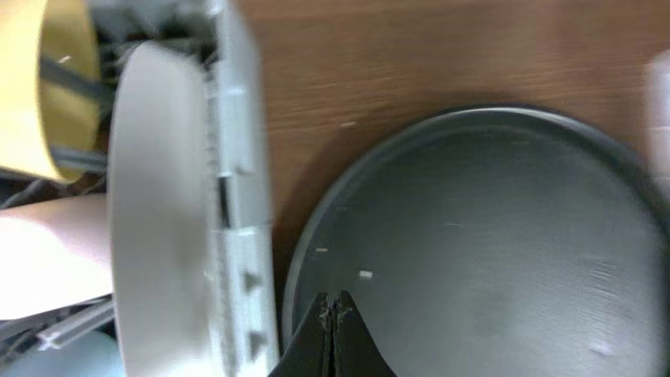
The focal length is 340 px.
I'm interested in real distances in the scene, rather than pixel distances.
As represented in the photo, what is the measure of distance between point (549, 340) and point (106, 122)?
42.5 cm

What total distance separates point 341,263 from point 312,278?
28mm

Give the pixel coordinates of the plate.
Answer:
[158, 211]

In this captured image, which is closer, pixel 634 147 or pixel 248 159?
pixel 248 159

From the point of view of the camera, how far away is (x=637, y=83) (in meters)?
0.320

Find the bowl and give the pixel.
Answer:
(42, 95)

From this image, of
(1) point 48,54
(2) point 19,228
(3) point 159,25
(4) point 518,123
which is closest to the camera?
(2) point 19,228

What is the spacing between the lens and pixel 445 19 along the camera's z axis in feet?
1.024

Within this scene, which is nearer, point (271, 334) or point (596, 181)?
point (271, 334)

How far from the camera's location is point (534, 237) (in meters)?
0.303

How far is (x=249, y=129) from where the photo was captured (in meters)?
0.257

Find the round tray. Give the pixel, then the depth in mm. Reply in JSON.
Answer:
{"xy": [471, 230], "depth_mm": 300}

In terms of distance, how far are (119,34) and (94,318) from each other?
0.702 feet

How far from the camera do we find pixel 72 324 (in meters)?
0.212

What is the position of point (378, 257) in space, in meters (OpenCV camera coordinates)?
(0.037, 0.059, 0.295)

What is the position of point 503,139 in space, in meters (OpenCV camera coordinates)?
(0.150, -0.044, 0.304)

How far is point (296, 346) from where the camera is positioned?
0.065 m

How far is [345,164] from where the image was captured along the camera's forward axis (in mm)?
299

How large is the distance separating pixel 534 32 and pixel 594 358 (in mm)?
303

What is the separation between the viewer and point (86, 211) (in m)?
0.208
